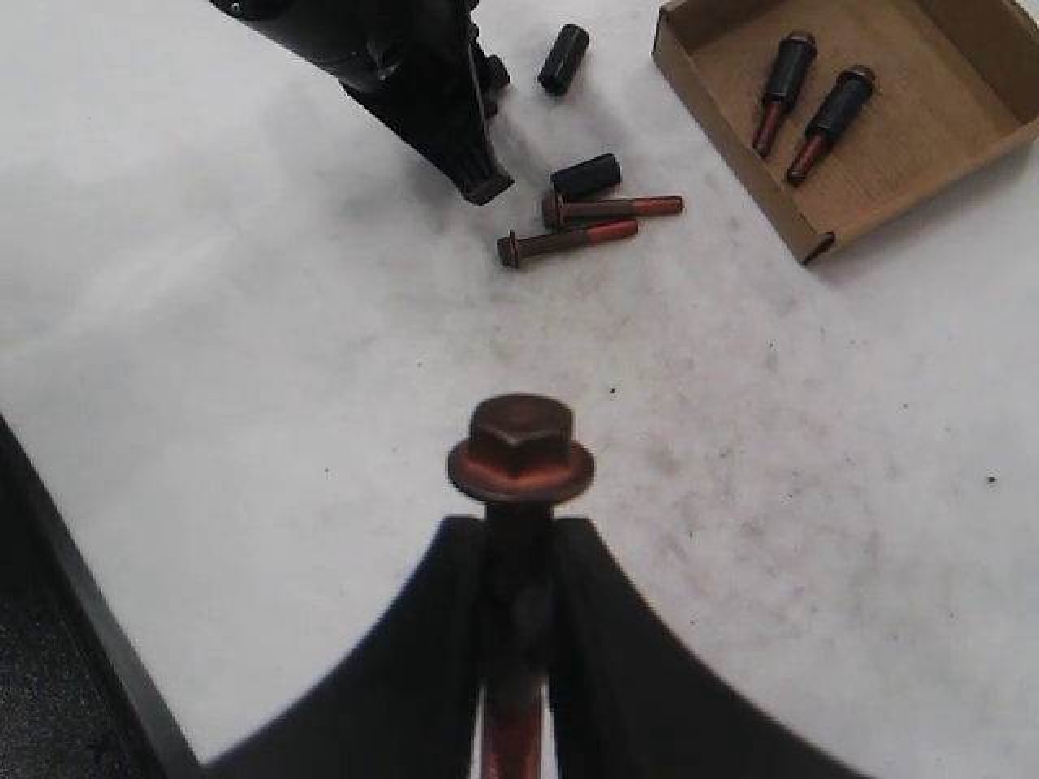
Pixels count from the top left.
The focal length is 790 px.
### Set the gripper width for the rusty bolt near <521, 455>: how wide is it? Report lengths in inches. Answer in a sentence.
It measures about 0.7 inches.

